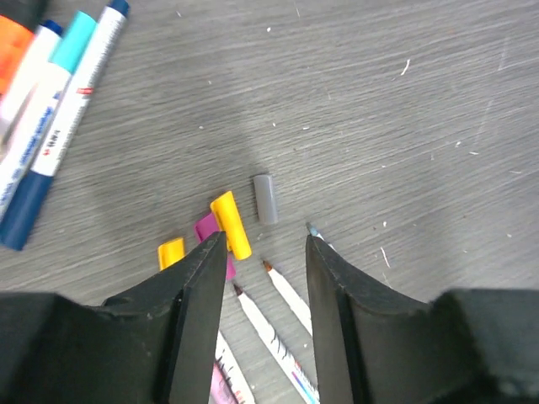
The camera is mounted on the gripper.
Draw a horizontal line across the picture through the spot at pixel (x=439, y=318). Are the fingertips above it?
Yes.
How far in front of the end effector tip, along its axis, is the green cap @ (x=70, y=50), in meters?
0.082 m.
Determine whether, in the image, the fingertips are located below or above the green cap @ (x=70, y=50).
In the image, the fingertips are below the green cap @ (x=70, y=50).
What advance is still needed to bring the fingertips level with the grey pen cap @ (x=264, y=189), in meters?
It's 0.058 m.
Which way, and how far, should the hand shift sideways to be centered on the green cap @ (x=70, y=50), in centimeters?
About 9.9 cm left.
